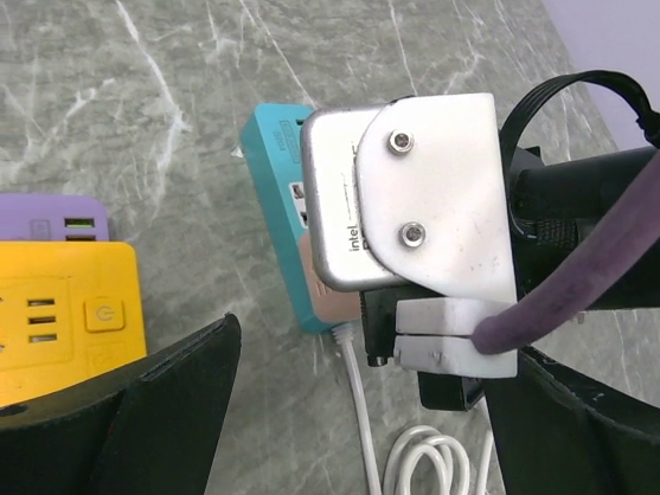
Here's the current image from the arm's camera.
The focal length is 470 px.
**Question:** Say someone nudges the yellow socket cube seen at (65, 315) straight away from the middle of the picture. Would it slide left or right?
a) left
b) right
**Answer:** a

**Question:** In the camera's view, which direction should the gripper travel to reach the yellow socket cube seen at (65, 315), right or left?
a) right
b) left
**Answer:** b

